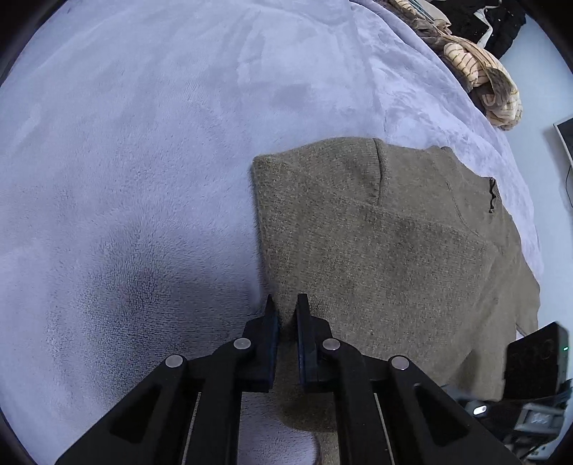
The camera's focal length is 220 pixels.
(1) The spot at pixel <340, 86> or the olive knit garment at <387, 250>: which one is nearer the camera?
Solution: the olive knit garment at <387, 250>
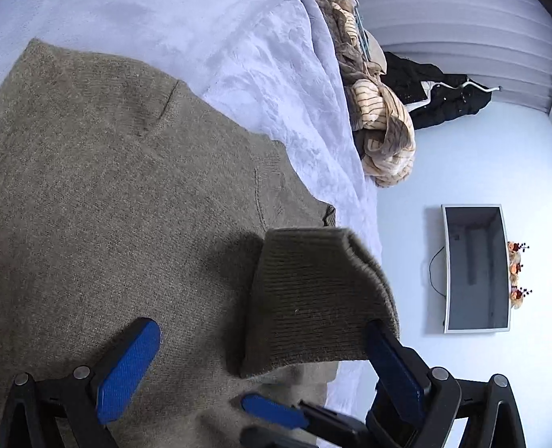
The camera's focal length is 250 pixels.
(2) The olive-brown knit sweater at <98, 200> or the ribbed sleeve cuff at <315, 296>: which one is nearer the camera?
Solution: the olive-brown knit sweater
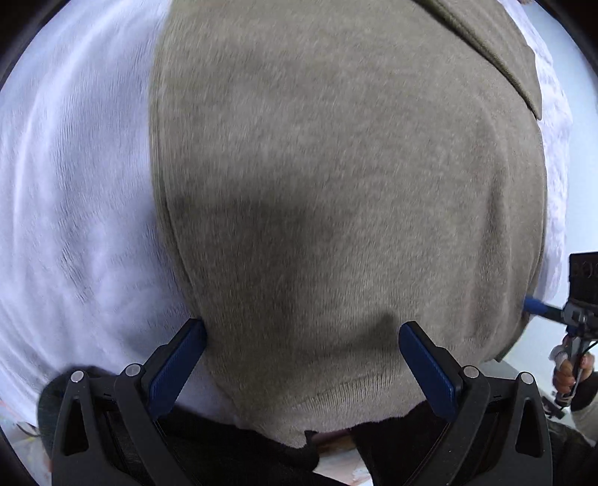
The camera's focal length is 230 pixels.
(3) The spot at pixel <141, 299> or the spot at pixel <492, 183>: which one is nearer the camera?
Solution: the spot at pixel <141, 299>
